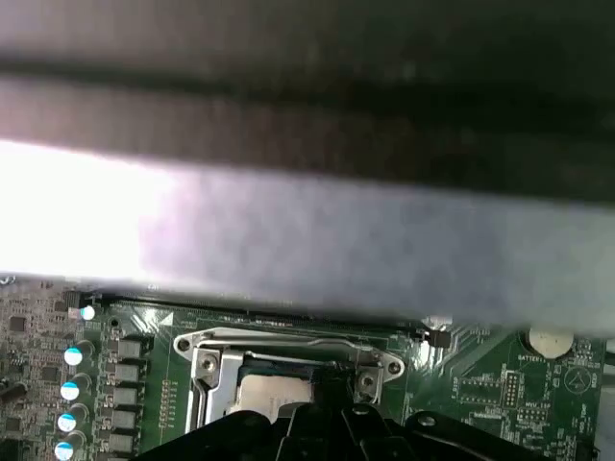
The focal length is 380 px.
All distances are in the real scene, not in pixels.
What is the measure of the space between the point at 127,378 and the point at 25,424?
55mm

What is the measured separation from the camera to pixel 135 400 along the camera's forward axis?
16.4 cm

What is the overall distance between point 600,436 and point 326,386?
0.16 m

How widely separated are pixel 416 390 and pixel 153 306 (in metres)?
0.12

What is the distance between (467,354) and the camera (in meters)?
0.17

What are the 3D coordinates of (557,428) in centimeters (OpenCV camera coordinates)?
(11.6, 8.9, 17.3)

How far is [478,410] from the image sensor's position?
17.2 cm

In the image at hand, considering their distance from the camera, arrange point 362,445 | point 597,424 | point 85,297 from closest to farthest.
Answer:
point 362,445 → point 85,297 → point 597,424

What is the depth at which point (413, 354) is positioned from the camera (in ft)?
0.56

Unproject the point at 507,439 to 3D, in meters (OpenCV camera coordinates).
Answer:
(0.093, 0.094, 0.173)

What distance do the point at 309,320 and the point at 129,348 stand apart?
0.08m

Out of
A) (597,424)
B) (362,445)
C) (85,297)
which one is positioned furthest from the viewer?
(597,424)

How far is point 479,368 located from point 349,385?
7.5 cm

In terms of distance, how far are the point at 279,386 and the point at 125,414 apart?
2.69 inches

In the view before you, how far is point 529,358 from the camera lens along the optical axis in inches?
6.78

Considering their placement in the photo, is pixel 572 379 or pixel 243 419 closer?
pixel 243 419

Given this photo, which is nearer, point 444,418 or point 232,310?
point 444,418

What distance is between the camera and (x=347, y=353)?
0.549 ft

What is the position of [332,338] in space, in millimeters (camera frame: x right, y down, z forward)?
(11, 45, 168)

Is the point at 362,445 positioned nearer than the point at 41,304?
Yes

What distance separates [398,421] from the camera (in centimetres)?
17.2

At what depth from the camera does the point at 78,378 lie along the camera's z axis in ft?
0.54

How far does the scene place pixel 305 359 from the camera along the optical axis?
16.5 cm
